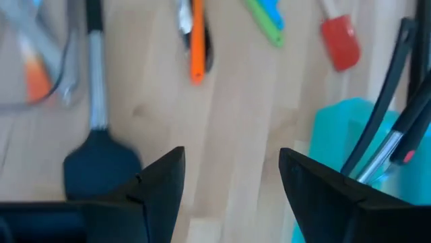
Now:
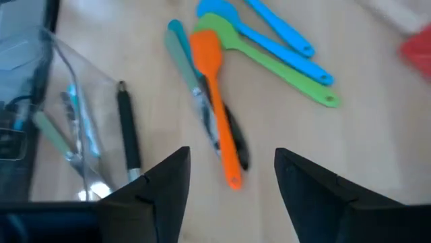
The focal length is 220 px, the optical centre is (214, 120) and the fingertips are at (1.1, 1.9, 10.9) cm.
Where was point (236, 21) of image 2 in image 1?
out of view
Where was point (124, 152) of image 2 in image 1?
[85, 12]
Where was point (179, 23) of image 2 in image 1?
out of view
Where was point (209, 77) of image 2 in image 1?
out of view
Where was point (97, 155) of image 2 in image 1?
[37, 3]
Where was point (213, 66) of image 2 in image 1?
out of view
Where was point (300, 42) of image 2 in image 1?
out of view
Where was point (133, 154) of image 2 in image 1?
[95, 15]
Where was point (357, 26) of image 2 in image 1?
out of view
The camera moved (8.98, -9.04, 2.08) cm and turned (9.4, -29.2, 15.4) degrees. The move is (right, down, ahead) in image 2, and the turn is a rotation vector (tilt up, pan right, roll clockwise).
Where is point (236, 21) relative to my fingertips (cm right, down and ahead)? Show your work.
Match in image 1: out of view, so can't triangulate
Depth by eye ≈ 29.0 cm
Right of the camera = (x - centre x) × depth / focal length = (236 - 214) × 29.0 / 220 = 2.9 cm
Down from the camera = (y - centre y) × depth / focal length = (21 - 120) × 29.0 / 220 = -13.1 cm
From the fingertips = (right, down, depth) - fingertips = (2.9, -13.1, 29.0) - (1.1, 1.9, 10.9) = (1.8, -15.0, 18.1) cm
Between the fingers? no
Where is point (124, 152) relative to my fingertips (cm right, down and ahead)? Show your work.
Match in image 1: (85, 12)
Lens distortion: small
Without the rotation = (85, 12) rotated by (-9.4, 29.2, -15.4) degrees = (197, 83)
Parallax in x = 197 - 124 = 73 px
Pixels from centre = 197 - 214 = -17 px
Depth = (focal length × move right - pixels from centre × move ahead) / parallax = (220 × 8.98 - (-17) × 2.08) / 73 = (1975.6 - (-35.36)) / 73 = 2010.96 / 73 = 27.5 cm
Right of the camera = (x - centre x) × depth / focal length = (124 - 214) × 27.5 / 220 = -11.2 cm
Down from the camera = (y - centre y) × depth / focal length = (152 - 120) × 27.5 / 220 = 4.0 cm
From the fingertips = (right, down, depth) - fingertips = (-11.2, 4.0, 27.5) - (1.1, 1.9, 10.9) = (-12.3, 2.1, 16.6) cm
Between the fingers? no
